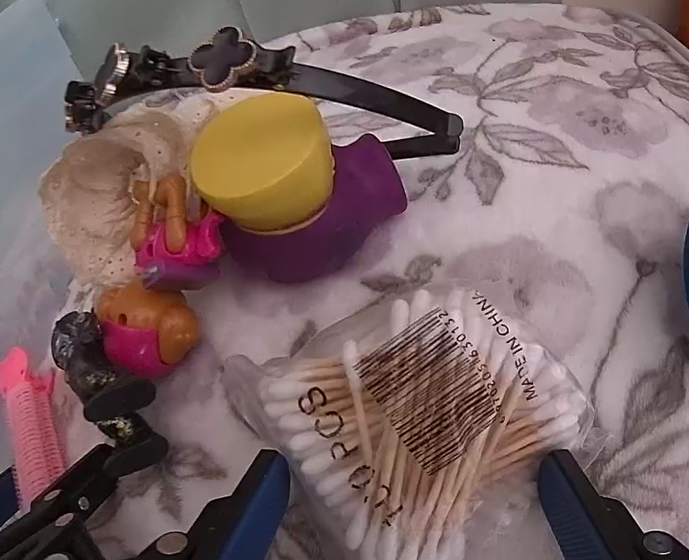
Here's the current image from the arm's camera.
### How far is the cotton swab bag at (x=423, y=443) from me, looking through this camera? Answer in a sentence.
The cotton swab bag at (x=423, y=443) lies at roughly 10 centimeters from the camera.

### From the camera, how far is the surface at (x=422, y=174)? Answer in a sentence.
From the lens, the surface at (x=422, y=174) is about 18 centimeters away.

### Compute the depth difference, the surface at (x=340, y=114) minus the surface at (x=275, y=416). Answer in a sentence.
Behind the surface at (x=275, y=416), at a greater camera distance, sits the surface at (x=340, y=114), by 12 centimeters.

